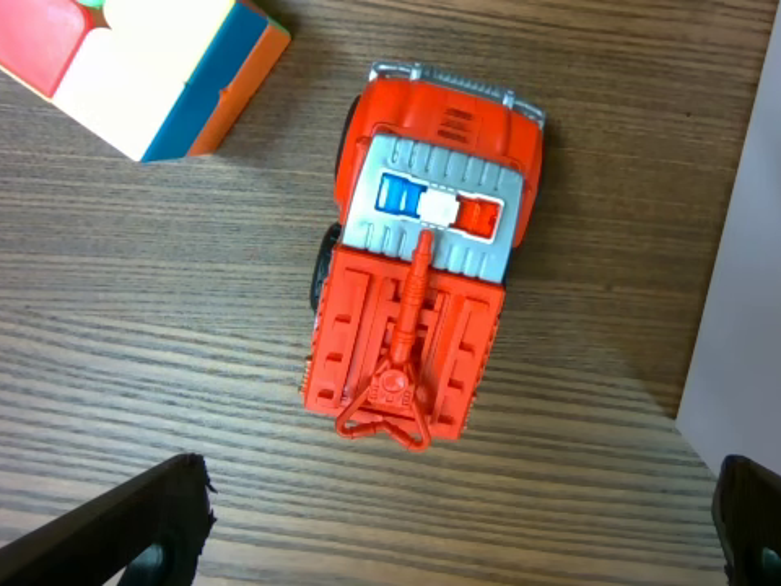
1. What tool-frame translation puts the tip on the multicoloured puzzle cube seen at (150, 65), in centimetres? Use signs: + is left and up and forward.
7.7, 6.6, 6.9
